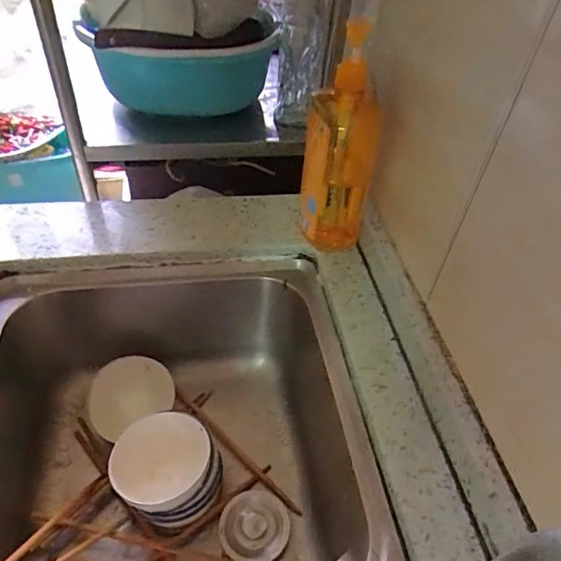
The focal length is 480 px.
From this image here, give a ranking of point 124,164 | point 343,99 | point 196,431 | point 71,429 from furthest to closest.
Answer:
point 124,164, point 71,429, point 196,431, point 343,99

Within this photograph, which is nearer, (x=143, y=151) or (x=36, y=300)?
(x=36, y=300)

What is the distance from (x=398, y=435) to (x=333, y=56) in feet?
1.72

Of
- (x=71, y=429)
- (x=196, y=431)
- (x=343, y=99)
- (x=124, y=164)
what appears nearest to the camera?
(x=343, y=99)

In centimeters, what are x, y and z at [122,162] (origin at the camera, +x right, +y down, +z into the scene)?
(-24.2, -17.9, 73.6)

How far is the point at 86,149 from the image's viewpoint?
710 millimetres

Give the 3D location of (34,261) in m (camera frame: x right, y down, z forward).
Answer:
(-0.301, -0.023, 0.592)

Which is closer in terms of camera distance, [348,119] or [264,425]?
[348,119]

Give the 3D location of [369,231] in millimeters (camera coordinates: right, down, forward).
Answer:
(114, -63, 620)

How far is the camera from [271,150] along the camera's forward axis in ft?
2.49

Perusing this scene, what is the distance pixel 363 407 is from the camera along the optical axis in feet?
1.62

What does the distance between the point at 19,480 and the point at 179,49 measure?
1.923ft

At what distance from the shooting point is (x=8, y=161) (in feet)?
4.58

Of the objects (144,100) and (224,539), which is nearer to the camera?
(224,539)

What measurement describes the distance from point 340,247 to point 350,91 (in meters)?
0.20

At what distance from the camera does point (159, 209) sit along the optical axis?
67.7 cm

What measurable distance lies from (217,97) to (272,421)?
19.15 inches

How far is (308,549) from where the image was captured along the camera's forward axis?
1.907 feet

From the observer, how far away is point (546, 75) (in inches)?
23.75

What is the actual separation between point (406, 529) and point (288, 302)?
33.6cm

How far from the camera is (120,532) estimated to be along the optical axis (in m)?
0.56

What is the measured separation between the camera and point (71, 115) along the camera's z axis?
25.85 inches

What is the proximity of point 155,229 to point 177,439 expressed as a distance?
0.27 meters
